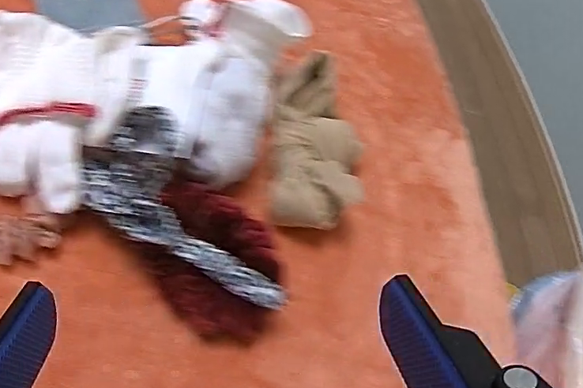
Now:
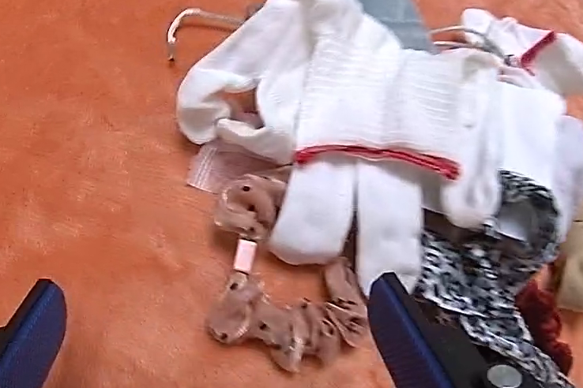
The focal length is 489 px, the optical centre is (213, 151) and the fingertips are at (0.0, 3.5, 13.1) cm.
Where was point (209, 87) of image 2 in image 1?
out of view
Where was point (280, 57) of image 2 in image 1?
out of view
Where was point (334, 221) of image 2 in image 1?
[18, 159]
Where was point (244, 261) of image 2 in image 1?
out of view
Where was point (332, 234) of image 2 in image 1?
[17, 168]
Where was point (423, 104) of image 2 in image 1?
[75, 71]
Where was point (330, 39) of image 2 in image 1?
[19, 45]
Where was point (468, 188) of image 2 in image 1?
[101, 121]
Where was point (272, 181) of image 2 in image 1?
out of view
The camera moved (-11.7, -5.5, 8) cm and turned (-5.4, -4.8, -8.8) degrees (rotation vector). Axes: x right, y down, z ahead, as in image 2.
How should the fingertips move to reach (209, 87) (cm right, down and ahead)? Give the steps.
In image 1: out of view, so can't triangulate
Depth ≈ 17.0 cm
Right of the camera = (x - centre x) * depth / focal length = (209 - 213) * 17.0 / 489 = -0.1 cm
Down from the camera = (y - centre y) * depth / focal length = (87 - 151) * 17.0 / 489 = -2.2 cm
Offset = (right, down, depth) - fingertips = (-0.1, -2.2, 17.0) - (0.0, 3.5, 13.1) = (-0.1, -5.7, 3.9) cm
Would the fingertips close on that exact spot? no
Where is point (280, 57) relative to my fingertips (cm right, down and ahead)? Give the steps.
In image 1: out of view, so can't triangulate
Depth ≈ 17.0 cm
Right of the camera = (x - centre x) * depth / focal length = (280 - 213) * 17.0 / 489 = 2.3 cm
Down from the camera = (y - centre y) * depth / focal length = (57 - 151) * 17.0 / 489 = -3.3 cm
Offset = (right, down, depth) - fingertips = (2.3, -3.3, 17.0) - (0.0, 3.5, 13.1) = (2.3, -6.8, 3.9) cm
Would the fingertips close on that exact spot? no
